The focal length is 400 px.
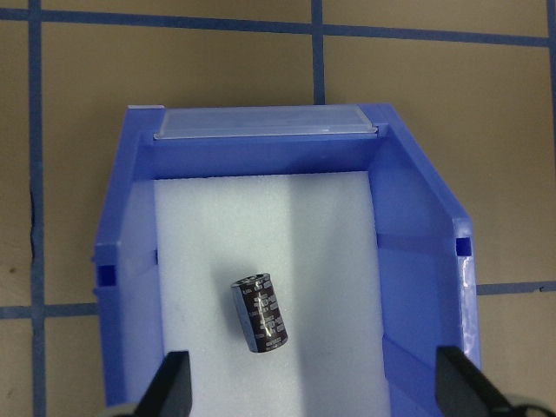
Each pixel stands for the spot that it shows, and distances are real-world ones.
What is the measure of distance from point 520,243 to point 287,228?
228mm

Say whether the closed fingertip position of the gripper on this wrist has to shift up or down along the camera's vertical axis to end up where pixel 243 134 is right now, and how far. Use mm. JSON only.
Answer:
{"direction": "up", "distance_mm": 110}

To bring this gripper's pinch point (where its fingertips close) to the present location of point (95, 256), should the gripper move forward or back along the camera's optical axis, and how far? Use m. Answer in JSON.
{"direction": "forward", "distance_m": 0.042}

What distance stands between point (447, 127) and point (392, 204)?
123 mm

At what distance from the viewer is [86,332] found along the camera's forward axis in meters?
0.32

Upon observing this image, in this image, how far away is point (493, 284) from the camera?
37.6cm

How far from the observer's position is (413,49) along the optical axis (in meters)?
0.37

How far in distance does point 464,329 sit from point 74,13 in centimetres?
37.6

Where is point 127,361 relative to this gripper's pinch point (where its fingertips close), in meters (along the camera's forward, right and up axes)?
(0.050, -0.093, -0.022)

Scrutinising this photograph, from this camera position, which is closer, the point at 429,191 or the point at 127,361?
the point at 127,361

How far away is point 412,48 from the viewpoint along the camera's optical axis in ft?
1.23

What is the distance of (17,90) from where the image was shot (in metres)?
0.32

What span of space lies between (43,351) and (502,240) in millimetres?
411

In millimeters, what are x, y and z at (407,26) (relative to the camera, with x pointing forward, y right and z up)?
(376, 116, 168)

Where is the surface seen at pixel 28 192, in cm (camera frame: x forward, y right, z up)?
(32.1, -20.5, 1.1)

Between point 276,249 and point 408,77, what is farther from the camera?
point 408,77

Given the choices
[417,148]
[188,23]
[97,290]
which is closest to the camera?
[97,290]

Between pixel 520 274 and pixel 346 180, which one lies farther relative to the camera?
pixel 520 274

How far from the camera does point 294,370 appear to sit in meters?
0.33

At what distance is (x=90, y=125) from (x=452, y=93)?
323mm

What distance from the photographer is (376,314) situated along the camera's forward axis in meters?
0.34

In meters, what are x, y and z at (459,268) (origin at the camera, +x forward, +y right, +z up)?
(0.234, 0.103, -0.036)

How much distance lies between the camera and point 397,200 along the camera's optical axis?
0.30 m

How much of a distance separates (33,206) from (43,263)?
0.05 m

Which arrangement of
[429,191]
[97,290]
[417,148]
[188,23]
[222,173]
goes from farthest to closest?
[188,23]
[222,173]
[417,148]
[429,191]
[97,290]

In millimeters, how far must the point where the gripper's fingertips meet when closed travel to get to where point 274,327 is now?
132

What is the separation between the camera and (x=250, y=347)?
0.960 ft
